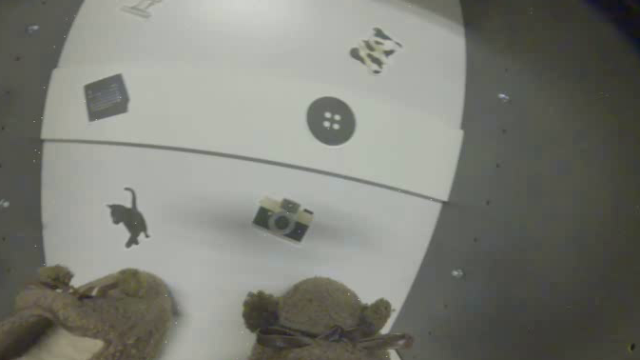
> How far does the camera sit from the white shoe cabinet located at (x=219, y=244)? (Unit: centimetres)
About 22.7 cm from the camera.
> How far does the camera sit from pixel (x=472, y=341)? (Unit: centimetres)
About 17.2 cm from the camera.
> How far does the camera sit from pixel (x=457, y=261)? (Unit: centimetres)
About 21.8 cm from the camera.
